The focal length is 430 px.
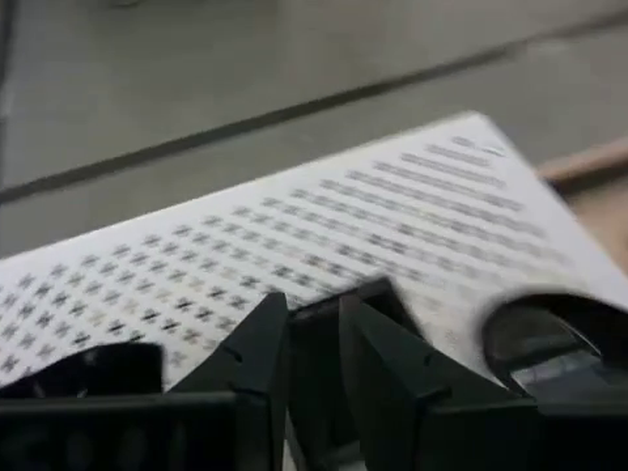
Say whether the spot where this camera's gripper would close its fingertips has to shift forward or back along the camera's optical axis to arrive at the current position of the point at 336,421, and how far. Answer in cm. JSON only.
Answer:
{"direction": "forward", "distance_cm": 4.2}

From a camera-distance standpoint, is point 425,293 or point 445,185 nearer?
point 425,293

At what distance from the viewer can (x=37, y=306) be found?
18.9 centimetres

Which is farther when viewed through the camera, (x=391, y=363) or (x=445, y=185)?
(x=445, y=185)

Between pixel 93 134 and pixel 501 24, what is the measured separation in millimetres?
1869

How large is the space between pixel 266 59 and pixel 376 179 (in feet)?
6.105

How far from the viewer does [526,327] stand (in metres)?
0.175

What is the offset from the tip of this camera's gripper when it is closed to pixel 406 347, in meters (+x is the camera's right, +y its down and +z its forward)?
(0.015, 0.000, -0.033)

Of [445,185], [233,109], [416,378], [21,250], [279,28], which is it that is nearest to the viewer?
[416,378]

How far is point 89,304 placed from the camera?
0.623 feet

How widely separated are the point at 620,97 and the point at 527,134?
43.1cm

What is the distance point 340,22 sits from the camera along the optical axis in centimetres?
205.9

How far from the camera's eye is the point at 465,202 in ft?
0.721

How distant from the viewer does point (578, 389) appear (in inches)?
6.40

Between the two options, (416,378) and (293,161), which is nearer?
(416,378)

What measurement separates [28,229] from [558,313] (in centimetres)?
164.7

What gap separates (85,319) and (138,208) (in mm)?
1368

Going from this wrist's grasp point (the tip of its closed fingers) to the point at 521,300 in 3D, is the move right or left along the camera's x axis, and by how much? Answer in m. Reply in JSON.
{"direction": "right", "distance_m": 0.084}

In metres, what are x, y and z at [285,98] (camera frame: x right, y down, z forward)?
(-0.120, -0.566, 1.755)

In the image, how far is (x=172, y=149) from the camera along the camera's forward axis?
1601 mm

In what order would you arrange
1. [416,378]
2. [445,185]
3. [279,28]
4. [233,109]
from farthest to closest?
[279,28], [233,109], [445,185], [416,378]

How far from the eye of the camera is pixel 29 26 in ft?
6.946

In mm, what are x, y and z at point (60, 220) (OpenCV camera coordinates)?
(-893, -53, 1420)

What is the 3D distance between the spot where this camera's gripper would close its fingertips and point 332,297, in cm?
6.5

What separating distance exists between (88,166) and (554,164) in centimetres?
158.9

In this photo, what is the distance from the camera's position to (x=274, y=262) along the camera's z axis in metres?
0.201

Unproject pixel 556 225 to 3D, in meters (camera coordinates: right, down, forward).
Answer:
(0.116, -0.005, 0.212)
